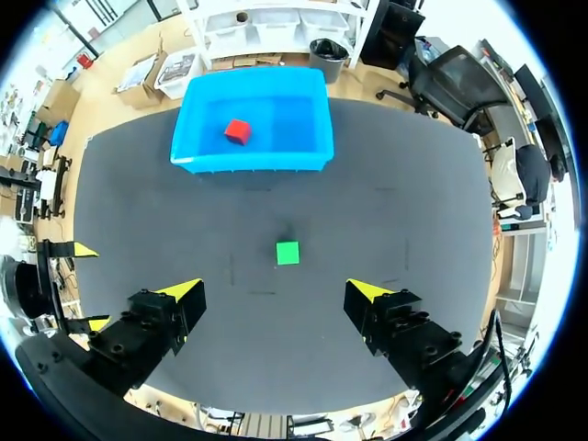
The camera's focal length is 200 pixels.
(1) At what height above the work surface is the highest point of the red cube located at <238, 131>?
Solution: About 0.031 metres
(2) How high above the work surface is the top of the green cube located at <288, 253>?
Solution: About 0.028 metres
